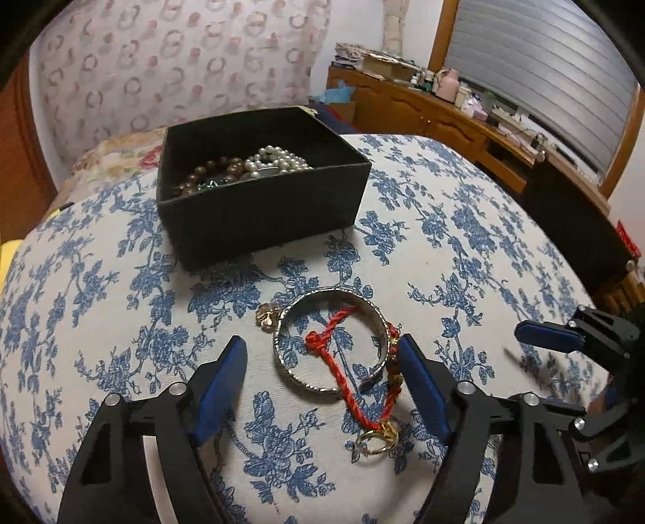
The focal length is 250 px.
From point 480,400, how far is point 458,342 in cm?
8.7

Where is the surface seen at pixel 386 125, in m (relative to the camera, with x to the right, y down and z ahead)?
(0.436, -1.007, 1.424)

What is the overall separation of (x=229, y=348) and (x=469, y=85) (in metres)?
2.000

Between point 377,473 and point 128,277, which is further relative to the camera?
point 128,277

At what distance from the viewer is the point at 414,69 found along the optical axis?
121.6cm

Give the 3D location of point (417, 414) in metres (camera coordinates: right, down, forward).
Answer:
(0.051, 0.076, 0.112)

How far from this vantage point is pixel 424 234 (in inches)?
7.80

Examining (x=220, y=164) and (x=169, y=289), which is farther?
(x=220, y=164)

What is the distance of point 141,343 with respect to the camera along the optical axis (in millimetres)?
112

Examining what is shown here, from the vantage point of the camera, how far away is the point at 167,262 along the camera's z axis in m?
0.147

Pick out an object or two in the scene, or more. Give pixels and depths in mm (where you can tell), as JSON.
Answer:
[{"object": "wooden sideboard", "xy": [443, 108], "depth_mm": 1033}, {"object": "black box", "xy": [259, 214], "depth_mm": 136}, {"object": "blue floral tablecloth", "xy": [100, 322]}, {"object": "silver bangle", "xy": [328, 337]}, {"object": "red cord bracelet", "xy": [343, 370]}, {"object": "gold ring", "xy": [376, 438]}]

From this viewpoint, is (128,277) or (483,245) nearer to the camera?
(128,277)

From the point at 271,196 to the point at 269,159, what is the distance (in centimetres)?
11.4

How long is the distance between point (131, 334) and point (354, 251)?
159mm

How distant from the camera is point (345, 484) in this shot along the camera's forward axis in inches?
3.42

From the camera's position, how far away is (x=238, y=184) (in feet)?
0.371

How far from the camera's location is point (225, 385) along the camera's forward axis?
0.086 metres

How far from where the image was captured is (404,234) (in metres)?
0.194
